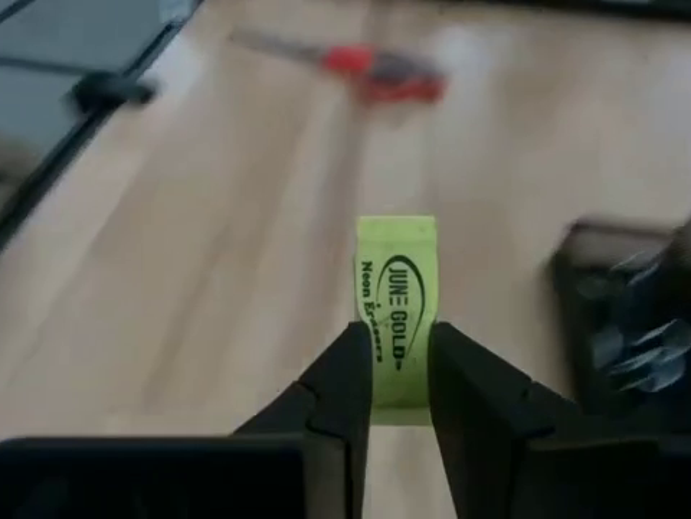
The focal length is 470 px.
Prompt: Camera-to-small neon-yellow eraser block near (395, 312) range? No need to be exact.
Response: Approx. 10 centimeters.

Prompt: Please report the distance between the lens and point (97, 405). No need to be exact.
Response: Approx. 20 centimeters.

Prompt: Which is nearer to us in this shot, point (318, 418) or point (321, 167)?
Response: Point (318, 418).

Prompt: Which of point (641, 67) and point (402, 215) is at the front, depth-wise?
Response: Point (402, 215).

